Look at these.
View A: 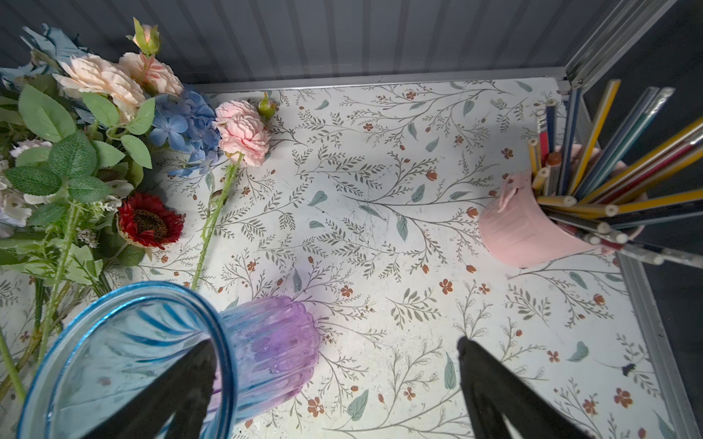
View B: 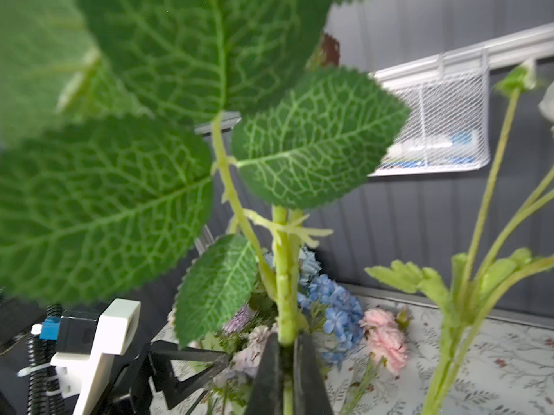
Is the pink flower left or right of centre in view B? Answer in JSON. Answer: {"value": "right"}
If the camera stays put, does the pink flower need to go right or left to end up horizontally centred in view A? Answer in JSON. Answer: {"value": "right"}
